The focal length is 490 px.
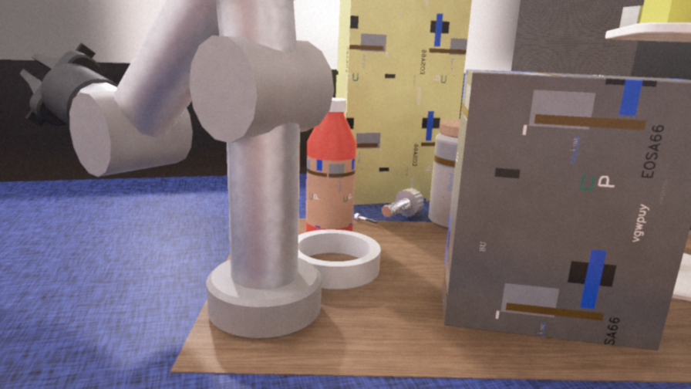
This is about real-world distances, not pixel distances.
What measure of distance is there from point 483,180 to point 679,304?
0.857 feet

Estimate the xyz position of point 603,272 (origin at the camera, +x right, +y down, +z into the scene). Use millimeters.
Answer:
(201, 61, 378)

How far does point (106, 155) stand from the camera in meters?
0.41

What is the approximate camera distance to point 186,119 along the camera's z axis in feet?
1.50

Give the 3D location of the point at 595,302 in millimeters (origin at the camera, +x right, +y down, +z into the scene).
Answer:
(199, 86, 386)

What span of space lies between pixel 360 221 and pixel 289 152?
302 mm

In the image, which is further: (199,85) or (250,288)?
(250,288)

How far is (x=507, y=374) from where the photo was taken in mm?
353

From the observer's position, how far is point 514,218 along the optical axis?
0.38 m

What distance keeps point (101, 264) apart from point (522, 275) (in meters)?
0.41

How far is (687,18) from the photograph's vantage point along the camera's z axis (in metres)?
0.43

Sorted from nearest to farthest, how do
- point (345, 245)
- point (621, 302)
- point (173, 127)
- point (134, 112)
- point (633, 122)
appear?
point (633, 122)
point (621, 302)
point (134, 112)
point (173, 127)
point (345, 245)

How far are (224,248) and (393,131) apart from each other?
30.0cm

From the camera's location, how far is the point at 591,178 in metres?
0.36

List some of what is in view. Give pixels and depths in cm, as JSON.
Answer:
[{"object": "box", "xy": [568, 205], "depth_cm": 36.8}, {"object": "bolt", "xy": [405, 204], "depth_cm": 65.8}, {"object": "bottle", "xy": [331, 172], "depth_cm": 55.9}]

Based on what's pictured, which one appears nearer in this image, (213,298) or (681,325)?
(213,298)

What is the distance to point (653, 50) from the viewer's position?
3.204ft

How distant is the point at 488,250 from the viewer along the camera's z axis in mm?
387
